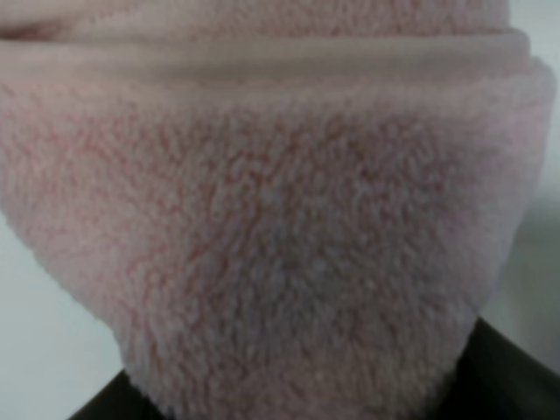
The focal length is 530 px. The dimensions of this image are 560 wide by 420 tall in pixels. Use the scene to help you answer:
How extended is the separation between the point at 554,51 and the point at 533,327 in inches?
3.40

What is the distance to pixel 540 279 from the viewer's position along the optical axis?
6.55 inches

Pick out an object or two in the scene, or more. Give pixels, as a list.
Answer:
- towel [262,219]

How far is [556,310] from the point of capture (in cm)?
16.4

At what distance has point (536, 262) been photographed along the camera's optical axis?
0.17 meters

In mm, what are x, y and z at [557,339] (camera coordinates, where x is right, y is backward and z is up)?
(86, -164, -39)

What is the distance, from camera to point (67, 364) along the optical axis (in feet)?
0.87

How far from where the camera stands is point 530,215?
0.17 metres

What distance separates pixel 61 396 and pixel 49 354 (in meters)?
0.02

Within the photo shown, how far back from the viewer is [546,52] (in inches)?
6.55

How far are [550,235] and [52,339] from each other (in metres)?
0.23

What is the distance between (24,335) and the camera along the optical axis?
279 millimetres

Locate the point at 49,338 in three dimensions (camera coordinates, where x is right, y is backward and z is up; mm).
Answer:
(-117, -272, -64)

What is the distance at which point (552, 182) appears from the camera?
0.17 metres
